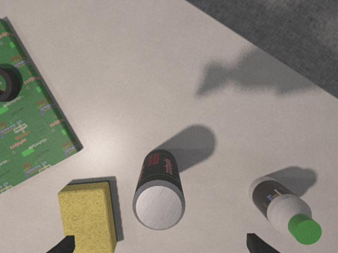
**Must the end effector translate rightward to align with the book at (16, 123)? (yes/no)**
no

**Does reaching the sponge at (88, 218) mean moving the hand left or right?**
left

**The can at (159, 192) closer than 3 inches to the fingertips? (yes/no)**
no

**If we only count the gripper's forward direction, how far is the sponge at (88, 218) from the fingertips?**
19.7 centimeters

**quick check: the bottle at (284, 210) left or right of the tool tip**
right

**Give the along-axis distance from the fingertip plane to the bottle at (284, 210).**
14.4 centimeters

